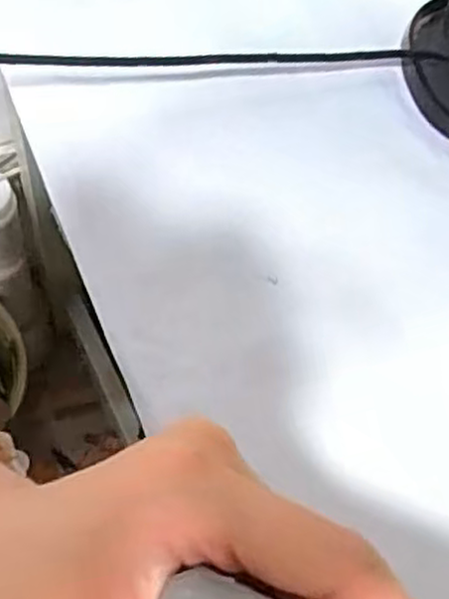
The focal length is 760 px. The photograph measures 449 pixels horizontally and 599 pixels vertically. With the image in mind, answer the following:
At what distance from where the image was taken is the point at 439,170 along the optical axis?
551mm

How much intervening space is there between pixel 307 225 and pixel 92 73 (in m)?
0.191

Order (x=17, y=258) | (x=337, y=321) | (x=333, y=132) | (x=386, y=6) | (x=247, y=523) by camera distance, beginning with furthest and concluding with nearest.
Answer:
1. (x=17, y=258)
2. (x=386, y=6)
3. (x=333, y=132)
4. (x=337, y=321)
5. (x=247, y=523)

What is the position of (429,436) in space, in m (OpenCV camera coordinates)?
(0.122, 0.082, 0.467)

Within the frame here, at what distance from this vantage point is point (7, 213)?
34.38 inches

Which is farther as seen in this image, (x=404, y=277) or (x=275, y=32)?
(x=275, y=32)

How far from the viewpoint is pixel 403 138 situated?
1.830 ft

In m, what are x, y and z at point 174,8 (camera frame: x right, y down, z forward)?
(-0.043, -0.249, 0.641)

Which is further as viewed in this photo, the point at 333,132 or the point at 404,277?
the point at 333,132

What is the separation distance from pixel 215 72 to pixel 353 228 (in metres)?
0.158

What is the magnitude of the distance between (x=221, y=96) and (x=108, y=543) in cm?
44.5

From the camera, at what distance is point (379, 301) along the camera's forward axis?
499 mm

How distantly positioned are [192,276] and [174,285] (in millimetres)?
13

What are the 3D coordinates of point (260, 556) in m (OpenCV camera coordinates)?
(0.008, 0.058, 0.174)

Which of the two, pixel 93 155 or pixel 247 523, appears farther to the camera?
pixel 93 155

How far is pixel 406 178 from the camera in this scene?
1.783ft

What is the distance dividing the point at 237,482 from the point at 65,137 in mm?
413

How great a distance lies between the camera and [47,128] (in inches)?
21.31

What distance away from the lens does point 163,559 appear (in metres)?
0.172

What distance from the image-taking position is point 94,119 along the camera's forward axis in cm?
54.7

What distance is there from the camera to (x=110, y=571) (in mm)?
174

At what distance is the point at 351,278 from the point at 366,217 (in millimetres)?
51

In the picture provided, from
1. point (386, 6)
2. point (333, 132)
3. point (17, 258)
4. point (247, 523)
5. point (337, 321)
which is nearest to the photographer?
point (247, 523)
